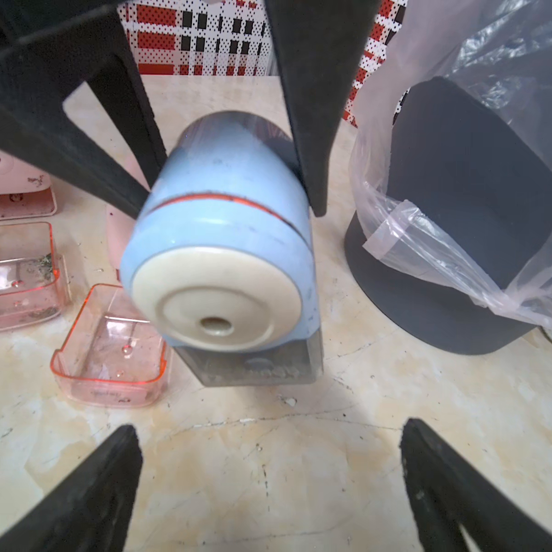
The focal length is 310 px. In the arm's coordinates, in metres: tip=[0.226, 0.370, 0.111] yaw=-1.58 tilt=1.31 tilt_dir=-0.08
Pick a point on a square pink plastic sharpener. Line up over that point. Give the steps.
Square pink plastic sharpener: at (109, 361)
Going straight down, the gripper lands at: (221, 524)
Gap right in the image ≈ -0.082 m
Gap up in the image ≈ 0.073 m
Image right, in the arm's axes = (cos(yaw), sin(yaw)) = (cos(-1.58), sin(-1.58)) = (-0.009, -1.000)
Image up, in the arm's axes = (-sin(yaw), cos(yaw)) = (1.000, -0.009)
Move = gap right * image right + gap up * image up = -0.082 * (-0.009, -1.000) + 0.073 * (1.000, -0.009) = (0.074, 0.081) m
Goal = tip + move = (0.226, 0.370) + (0.074, 0.081) = (0.300, 0.451) m
Distance to move = sqrt(0.074^2 + 0.081^2) = 0.110 m
Lined up before the move (within 0.02 m)? 0.110 >= 0.02, so no
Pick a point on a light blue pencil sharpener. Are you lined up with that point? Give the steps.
Light blue pencil sharpener: at (216, 265)
Going straight down, the gripper lands at: (221, 524)
Gap right in the image ≈ -0.026 m
Gap up in the image ≈ 0.020 m
Image right, in the arm's axes = (cos(yaw), sin(yaw)) = (cos(-1.58), sin(-1.58)) = (-0.009, -1.000)
Image up, in the arm's axes = (-sin(yaw), cos(yaw)) = (1.000, -0.009)
Move = gap right * image right + gap up * image up = -0.026 * (-0.009, -1.000) + 0.020 * (1.000, -0.009) = (0.020, 0.026) m
Goal = tip + move = (0.226, 0.370) + (0.020, 0.026) = (0.246, 0.396) m
Distance to move = sqrt(0.020^2 + 0.026^2) = 0.033 m
Lined up (within 0.02 m)? 0.033 >= 0.02, so no
